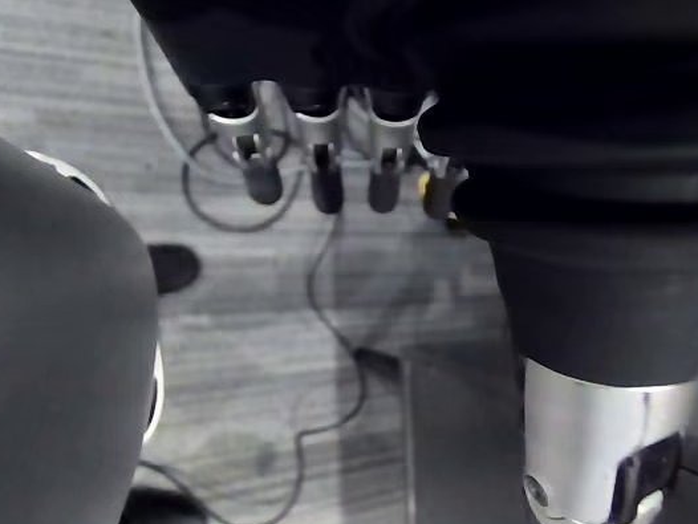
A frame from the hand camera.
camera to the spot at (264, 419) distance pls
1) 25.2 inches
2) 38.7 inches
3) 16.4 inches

1)

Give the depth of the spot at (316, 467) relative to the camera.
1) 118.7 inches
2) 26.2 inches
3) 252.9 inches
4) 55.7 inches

2)

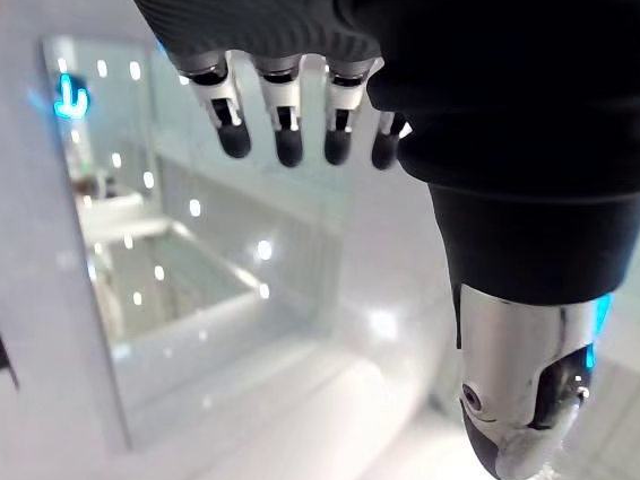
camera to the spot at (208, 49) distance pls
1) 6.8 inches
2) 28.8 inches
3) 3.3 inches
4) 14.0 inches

3)

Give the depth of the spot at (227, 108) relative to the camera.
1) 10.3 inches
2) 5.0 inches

2)

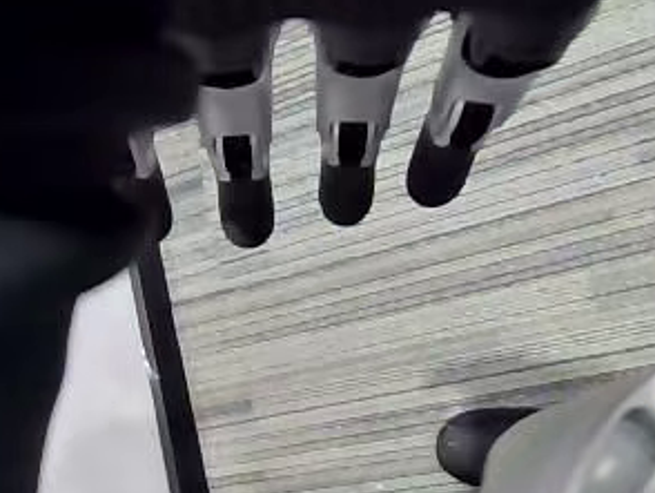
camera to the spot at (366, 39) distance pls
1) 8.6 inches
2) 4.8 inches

2)

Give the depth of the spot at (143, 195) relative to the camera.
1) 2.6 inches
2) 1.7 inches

1)

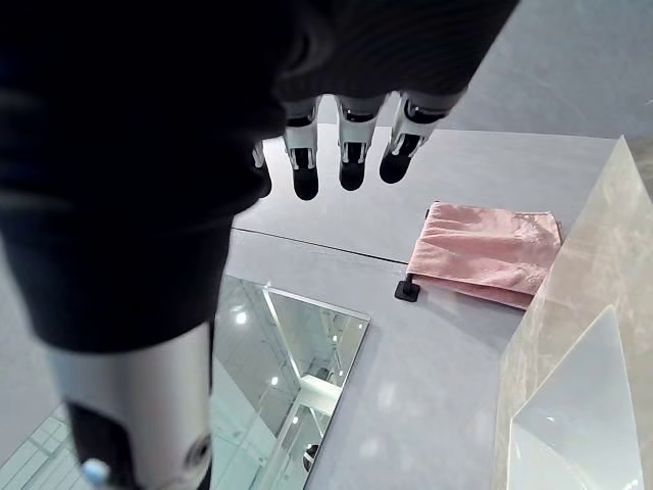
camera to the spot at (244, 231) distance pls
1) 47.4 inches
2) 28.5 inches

1)

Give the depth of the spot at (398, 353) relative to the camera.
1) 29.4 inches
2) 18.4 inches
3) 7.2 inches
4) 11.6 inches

1)

